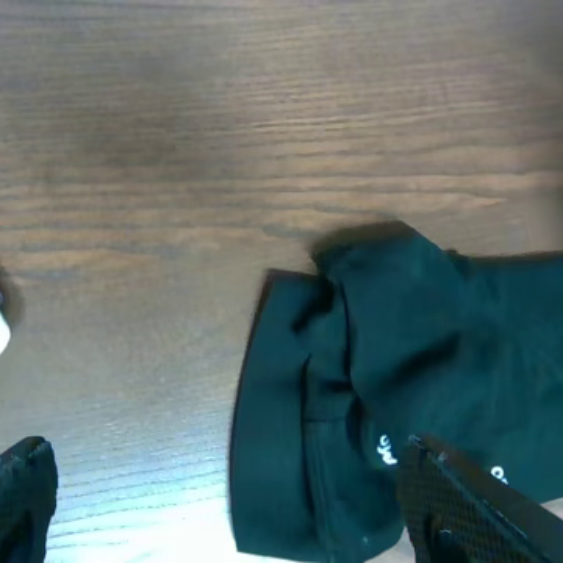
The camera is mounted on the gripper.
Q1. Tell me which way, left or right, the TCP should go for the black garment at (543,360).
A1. right

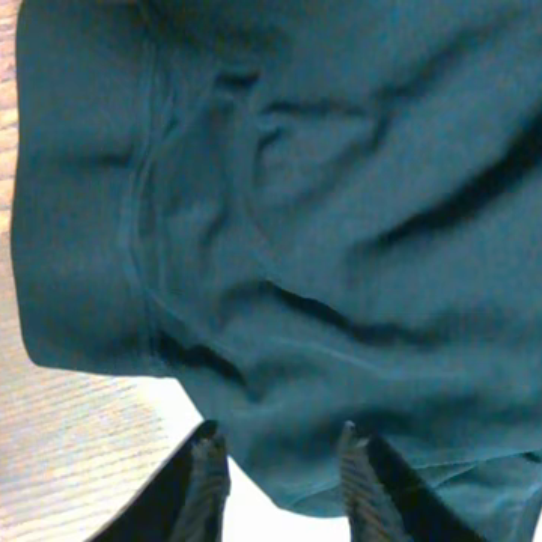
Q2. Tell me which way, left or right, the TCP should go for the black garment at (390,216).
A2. right

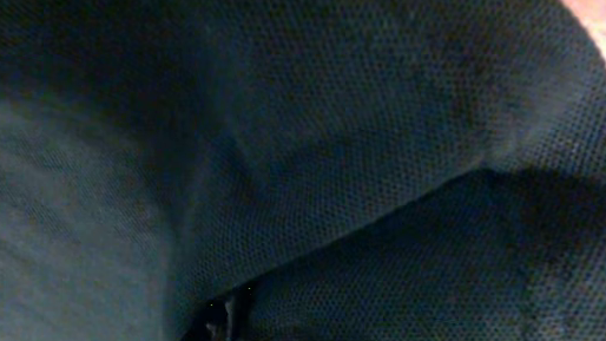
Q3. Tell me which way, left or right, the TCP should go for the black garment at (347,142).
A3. right

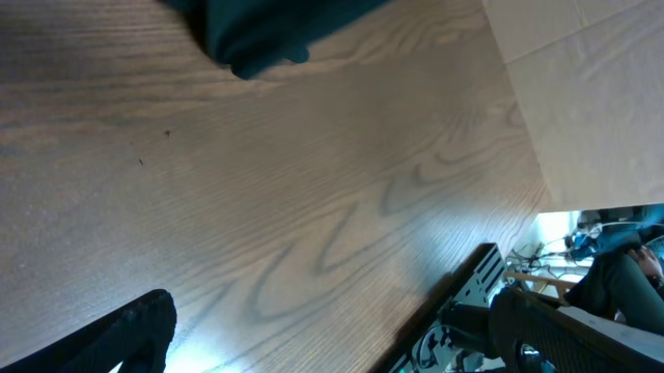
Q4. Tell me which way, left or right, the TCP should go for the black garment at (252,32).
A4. left

